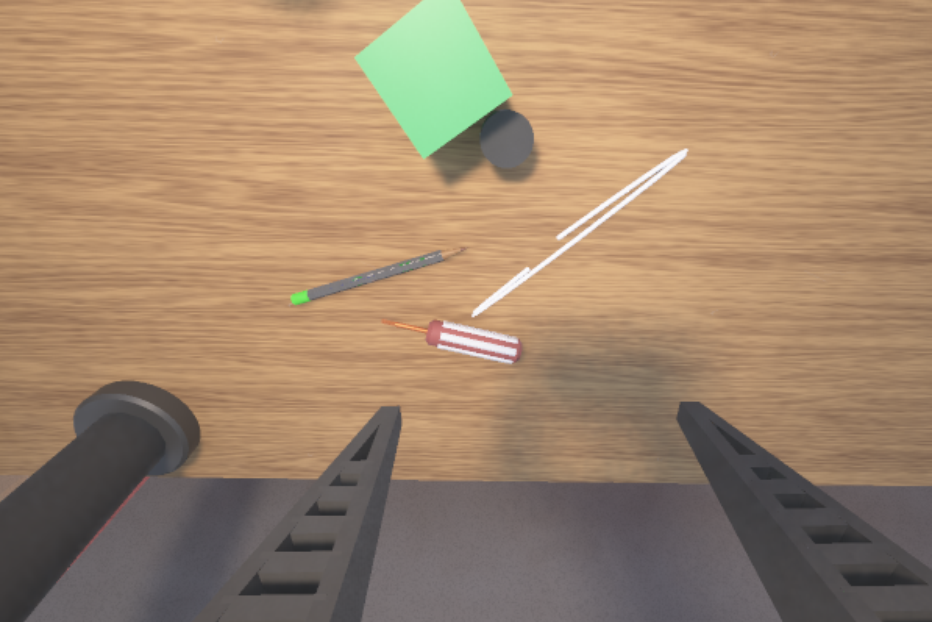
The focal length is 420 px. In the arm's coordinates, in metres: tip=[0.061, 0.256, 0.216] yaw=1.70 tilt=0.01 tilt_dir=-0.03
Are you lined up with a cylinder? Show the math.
Cylinder: pixel (506, 138)
Going straight down, the gripper lands at: (503, 213)
Gap right in the picture ≈ 0.000 m
Gap up in the picture ≈ 0.049 m
Picture right, in the arm's axes = (cos(yaw), sin(yaw)) = (cos(1.70), sin(1.70)) = (-0.129, 0.992)
Picture up, in the arm's axes = (-sin(yaw), cos(yaw)) = (-0.992, -0.129)
Move = gap right * picture right + gap up * picture up = 0.000 * (-0.129, 0.992) + 0.049 * (-0.992, -0.129) = (-0.049, -0.006) m
Target = tip + move = (0.061, 0.256) + (-0.049, -0.006) = (0.012, 0.250) m
Length of the move = sqrt((-0.049)^2 + (-0.006)^2) = 0.049 m
Lined up (within 0.02 m)? 0.049 >= 0.02, so no
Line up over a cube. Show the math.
Cube: pixel (434, 71)
Going straight down, the gripper lands at: (503, 213)
Gap right in the picture ≈ -0.035 m
Gap up in the picture ≈ 0.082 m
Picture right, in the arm's axes = (cos(yaw), sin(yaw)) = (cos(1.70), sin(1.70)) = (-0.129, 0.992)
Picture up, in the arm's axes = (-sin(yaw), cos(yaw)) = (-0.992, -0.129)
Move = gap right * picture right + gap up * picture up = -0.035 * (-0.129, 0.992) + 0.082 * (-0.992, -0.129) = (-0.077, -0.045) m
Target = tip + move = (0.061, 0.256) + (-0.077, -0.045) = (-0.016, 0.211) m
Length of the move = sqrt((-0.077)^2 + (-0.045)^2) = 0.089 m
Lined up before the move (within 0.02 m)? 0.089 >= 0.02, so no
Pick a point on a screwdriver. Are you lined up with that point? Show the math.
Screwdriver: pixel (469, 339)
Going straight down, the gripper lands at: (503, 213)
Gap right in the picture ≈ -0.025 m
Gap up in the picture ≈ -0.087 m
Picture right, in the arm's axes = (cos(yaw), sin(yaw)) = (cos(1.70), sin(1.70)) = (-0.129, 0.992)
Picture up, in the arm's axes = (-sin(yaw), cos(yaw)) = (-0.992, -0.129)
Move = gap right * picture right + gap up * picture up = -0.025 * (-0.129, 0.992) + (-0.087) * (-0.992, -0.129) = (0.090, -0.014) m
Target = tip + move = (0.061, 0.256) + (0.090, -0.014) = (0.151, 0.242) m
Length of the move = sqrt(0.090^2 + (-0.014)^2) = 0.091 m
Lined up (within 0.02 m)? 0.091 >= 0.02, so no
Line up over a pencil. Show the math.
Pencil: pixel (373, 275)
Going straight down, the gripper lands at: (503, 213)
Gap right in the picture ≈ -0.091 m
Gap up in the picture ≈ -0.041 m
Picture right, in the arm's axes = (cos(yaw), sin(yaw)) = (cos(1.70), sin(1.70)) = (-0.129, 0.992)
Picture up, in the arm's axes = (-sin(yaw), cos(yaw)) = (-0.992, -0.129)
Move = gap right * picture right + gap up * picture up = -0.091 * (-0.129, 0.992) + (-0.041) * (-0.992, -0.129) = (0.052, -0.085) m
Target = tip + move = (0.061, 0.256) + (0.052, -0.085) = (0.113, 0.171) m
Length of the move = sqrt(0.052^2 + (-0.085)^2) = 0.100 m
Lined up before the move (within 0.02 m)? 0.100 >= 0.02, so no
